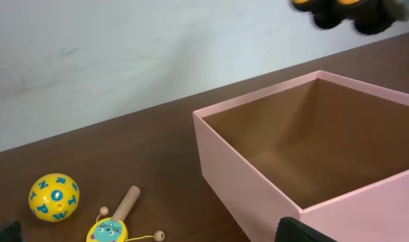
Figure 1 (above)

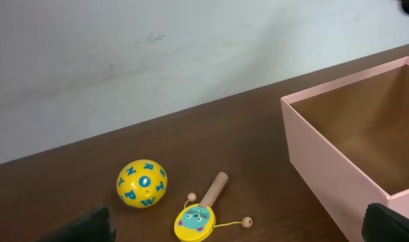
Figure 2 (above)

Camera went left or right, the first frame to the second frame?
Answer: Left
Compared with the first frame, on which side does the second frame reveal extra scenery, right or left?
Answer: Left
